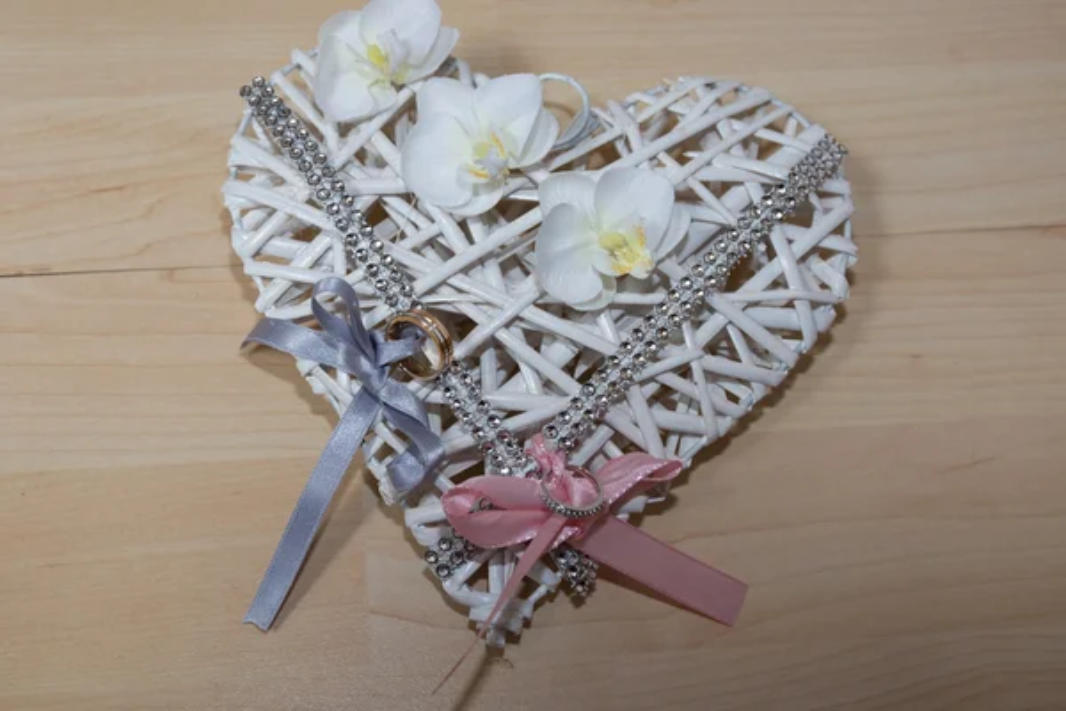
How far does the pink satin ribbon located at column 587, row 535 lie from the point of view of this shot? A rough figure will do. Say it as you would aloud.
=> Fifty-four centimetres.
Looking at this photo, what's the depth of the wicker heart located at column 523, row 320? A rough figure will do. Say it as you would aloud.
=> Fifty-three centimetres.
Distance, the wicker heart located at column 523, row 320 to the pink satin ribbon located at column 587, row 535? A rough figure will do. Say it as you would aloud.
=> Seven centimetres.
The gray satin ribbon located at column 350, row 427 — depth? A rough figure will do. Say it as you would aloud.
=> Fifty-four centimetres.
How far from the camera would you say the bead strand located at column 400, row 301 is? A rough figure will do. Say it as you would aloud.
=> Fifty-three centimetres.
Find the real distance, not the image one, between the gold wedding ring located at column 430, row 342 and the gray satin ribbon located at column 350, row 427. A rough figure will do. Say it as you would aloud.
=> Four centimetres.
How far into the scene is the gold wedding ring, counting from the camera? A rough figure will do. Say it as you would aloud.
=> Fifty-three centimetres.
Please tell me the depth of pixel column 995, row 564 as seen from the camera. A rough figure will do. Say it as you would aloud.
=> Fifty-nine centimetres.
